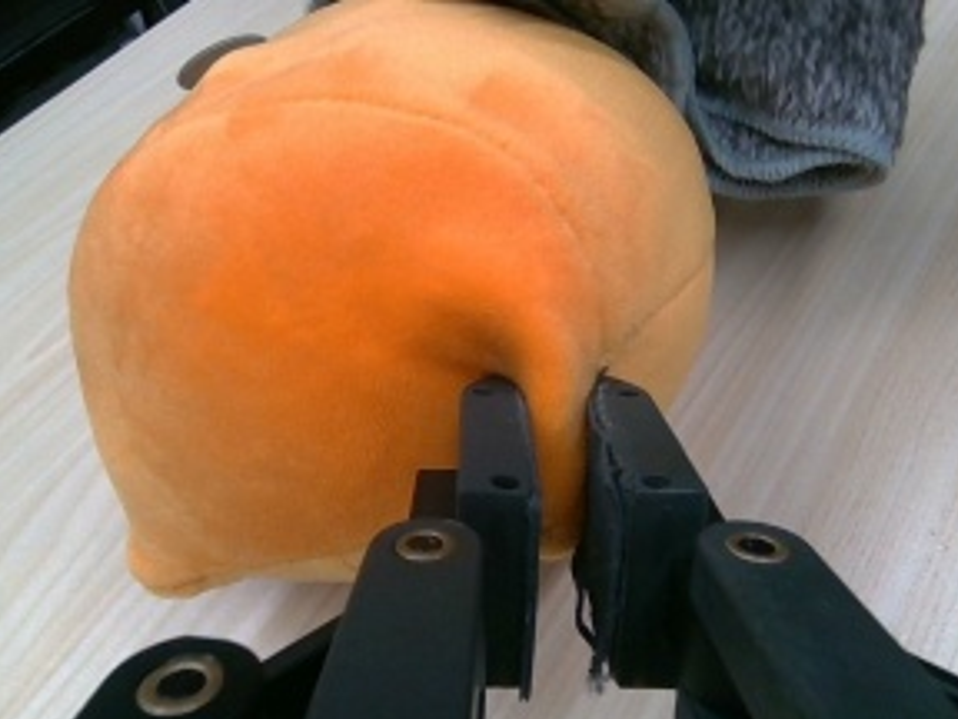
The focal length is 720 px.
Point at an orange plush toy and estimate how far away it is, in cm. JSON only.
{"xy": [404, 221], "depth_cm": 9.6}
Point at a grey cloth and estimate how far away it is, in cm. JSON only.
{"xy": [786, 74], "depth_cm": 16.2}
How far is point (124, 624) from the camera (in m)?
0.18
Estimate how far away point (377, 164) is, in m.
0.10
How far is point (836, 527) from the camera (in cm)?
16.0
